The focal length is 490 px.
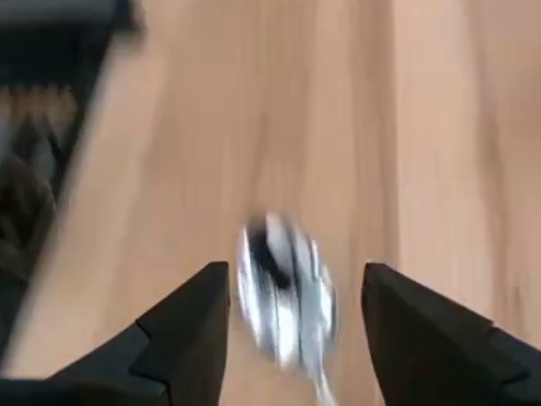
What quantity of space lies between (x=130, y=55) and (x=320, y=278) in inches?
8.11

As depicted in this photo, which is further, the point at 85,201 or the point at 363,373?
the point at 85,201

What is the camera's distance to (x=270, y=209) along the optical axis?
242 mm

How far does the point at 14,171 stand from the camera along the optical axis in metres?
0.247

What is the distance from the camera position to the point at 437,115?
0.816 feet

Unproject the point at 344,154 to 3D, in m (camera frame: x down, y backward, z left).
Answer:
(-0.025, -0.249, -0.037)

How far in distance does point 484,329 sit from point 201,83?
0.248 meters

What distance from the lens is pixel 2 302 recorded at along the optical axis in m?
0.243

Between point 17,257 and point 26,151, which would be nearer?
point 17,257

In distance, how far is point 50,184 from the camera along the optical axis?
274mm

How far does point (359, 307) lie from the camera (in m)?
0.211

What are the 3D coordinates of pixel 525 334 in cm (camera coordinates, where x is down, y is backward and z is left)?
(5.1, -19.4, -9.9)

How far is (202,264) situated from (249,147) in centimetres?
6.9

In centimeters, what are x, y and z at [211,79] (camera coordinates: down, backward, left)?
(-7.5, -29.3, 3.6)

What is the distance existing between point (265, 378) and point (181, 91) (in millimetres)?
175

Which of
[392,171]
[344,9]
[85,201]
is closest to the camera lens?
[392,171]

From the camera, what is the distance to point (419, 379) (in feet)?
0.258

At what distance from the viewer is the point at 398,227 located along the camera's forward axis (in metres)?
0.225

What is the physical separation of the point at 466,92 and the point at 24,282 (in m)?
0.249

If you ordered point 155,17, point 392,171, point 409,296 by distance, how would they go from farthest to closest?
point 155,17 → point 392,171 → point 409,296

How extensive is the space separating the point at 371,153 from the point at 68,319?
171 millimetres

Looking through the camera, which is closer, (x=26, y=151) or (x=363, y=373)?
(x=363, y=373)

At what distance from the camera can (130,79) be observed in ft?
1.008
